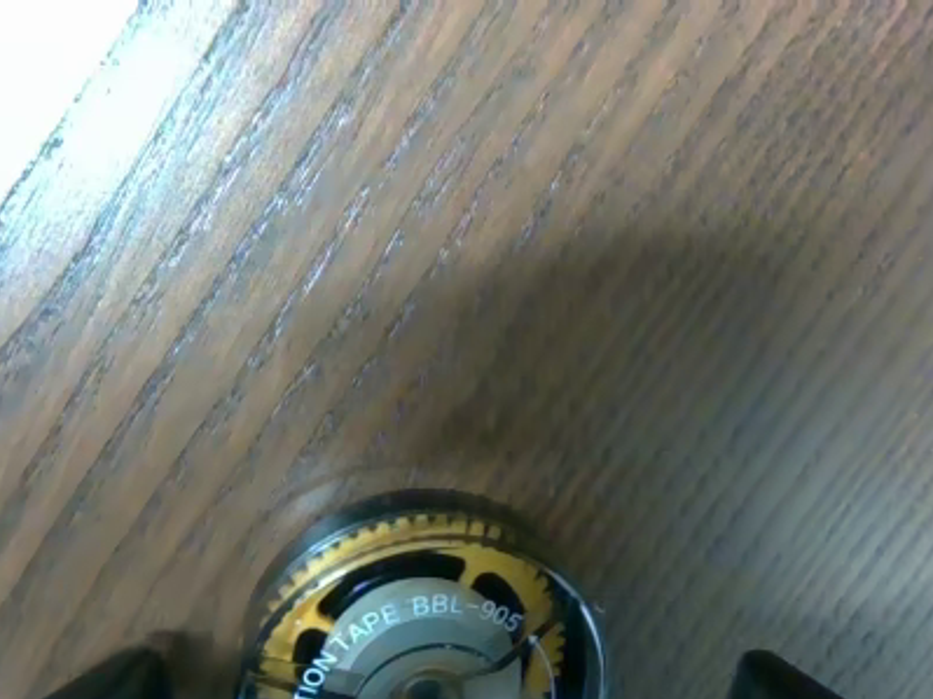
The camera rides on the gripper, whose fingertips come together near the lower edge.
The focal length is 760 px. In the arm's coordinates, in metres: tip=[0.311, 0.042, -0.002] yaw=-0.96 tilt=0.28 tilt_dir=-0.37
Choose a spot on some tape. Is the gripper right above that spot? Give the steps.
Tape: pixel (417, 667)
Where the gripper would land: (429, 677)
Gap right in the picture ≈ -0.002 m
Gap up in the picture ≈ 0.001 m
Picture right, in the arm's axes = (cos(yaw), sin(yaw)) = (cos(-0.96), sin(-0.96)) = (0.574, -0.819)
Picture up, in the arm's axes = (-sin(yaw), cos(yaw)) = (0.819, 0.574)
Move = gap right × picture right + gap up × picture up = -0.002 × (0.574, -0.819) + 0.001 × (0.819, 0.574) = (0.000, 0.002) m
New position = tip + move = (0.311, 0.042) + (0.000, 0.002) = (0.311, 0.044) m
Length of the move = √(0.000² + 0.002²) = 0.002 m
Lined up (within 0.02 m)? 0.002 < 0.02, so yes
